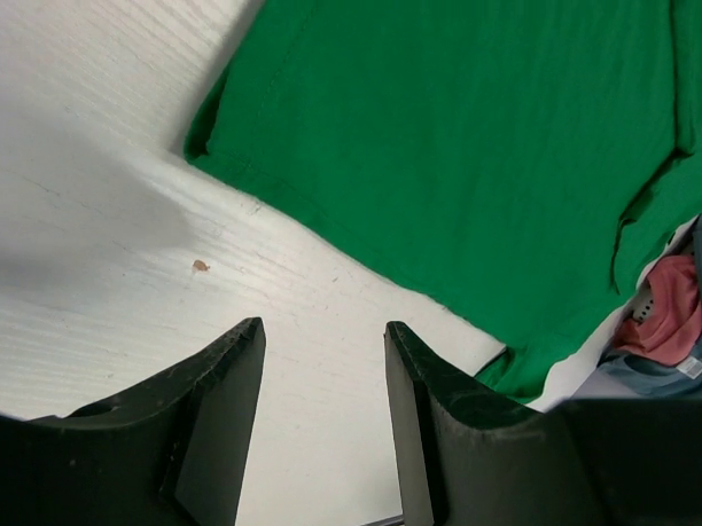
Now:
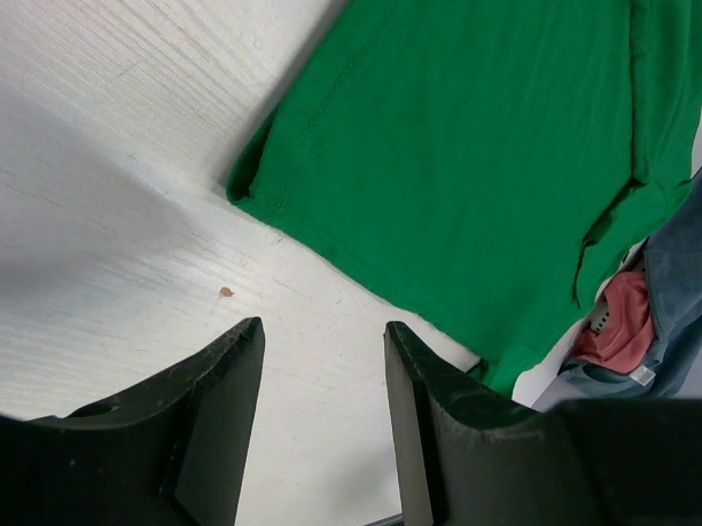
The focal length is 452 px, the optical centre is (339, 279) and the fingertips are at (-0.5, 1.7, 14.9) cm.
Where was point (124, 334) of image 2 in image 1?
[86, 309]
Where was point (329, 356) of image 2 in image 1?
[330, 340]
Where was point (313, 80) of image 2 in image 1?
[275, 21]
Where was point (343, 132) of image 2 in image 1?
[319, 84]
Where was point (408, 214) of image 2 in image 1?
[408, 183]
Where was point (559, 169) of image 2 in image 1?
[586, 135]
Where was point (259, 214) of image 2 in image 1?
[224, 176]
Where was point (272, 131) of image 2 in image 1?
[230, 79]
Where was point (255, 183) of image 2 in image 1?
[213, 139]
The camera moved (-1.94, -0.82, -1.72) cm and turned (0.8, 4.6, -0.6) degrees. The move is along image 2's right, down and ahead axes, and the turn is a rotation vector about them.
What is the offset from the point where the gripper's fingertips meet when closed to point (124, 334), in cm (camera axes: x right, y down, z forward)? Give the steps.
In image 1: (86, 309)
Lens distortion: small
Corrected for the turn = (86, 309) rotated by (-0.8, -4.6, 0.6) degrees = (35, 314)
Disparity in x = 35 - 124 = -89 px
Pixels from centre = 35 - 339 = -304 px
Depth = (focal length × move right - pixels from centre × move ahead) / disparity = (452 × (-1.94) - (-304) × (-1.72)) / (-89) = (-876.88 - 522.88) / (-89) = -1399.76 / (-89) = 15.7 cm
Right of the camera = (x - centre x) × depth / focal length = (124 - 339) × 15.7 / 452 = -7.5 cm
Down from the camera = (y - centre y) × depth / focal length = (334 - 279) × 15.7 / 452 = 1.9 cm
Offset = (right, down, depth) - fingertips = (-7.5, 1.9, 15.7) - (-0.5, 1.7, 14.9) = (-7.0, 0.2, 0.8) cm
Would the fingertips close on that exact spot? no
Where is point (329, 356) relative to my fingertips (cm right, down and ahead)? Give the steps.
In image 1: (330, 340)
Lens distortion: small
Corrected for the turn = (330, 340) rotated by (-0.8, -4.6, 0.6) degrees = (293, 346)
Disparity in x = 293 - 329 = -36 px
Pixels from centre = 293 - 339 = -46 px
Depth = (focal length × move right - pixels from centre × move ahead) / disparity = (452 × (-1.94) - (-46) × (-1.72)) / (-36) = (-876.88 - 79.12) / (-36) = -956 / (-36) = 26.6 cm
Right of the camera = (x - centre x) × depth / focal length = (329 - 339) × 26.6 / 452 = -0.6 cm
Down from the camera = (y - centre y) × depth / focal length = (356 - 279) × 26.6 / 452 = 4.5 cm
Offset = (right, down, depth) - fingertips = (-0.6, 4.5, 26.6) - (-0.5, 1.7, 14.9) = (-0.1, 2.8, 11.7) cm
Would the fingertips close on that exact spot? no
